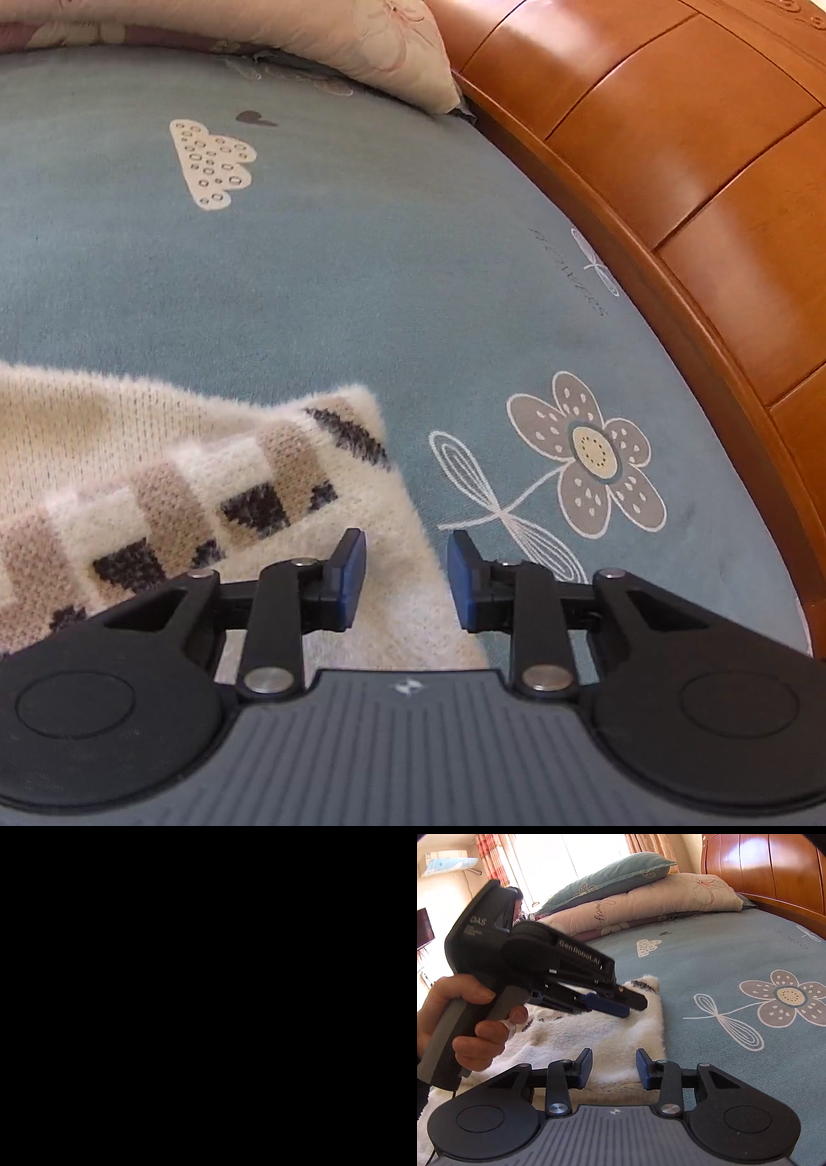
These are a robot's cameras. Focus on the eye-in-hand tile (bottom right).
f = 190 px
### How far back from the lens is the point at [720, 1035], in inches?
The camera is separated from the point at [720, 1035] by 7.3in.

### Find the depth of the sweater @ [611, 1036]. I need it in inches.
The distance between the lens and the sweater @ [611, 1036] is 7.7in.

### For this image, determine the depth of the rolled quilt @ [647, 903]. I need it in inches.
The rolled quilt @ [647, 903] appears at a camera distance of 24.9in.

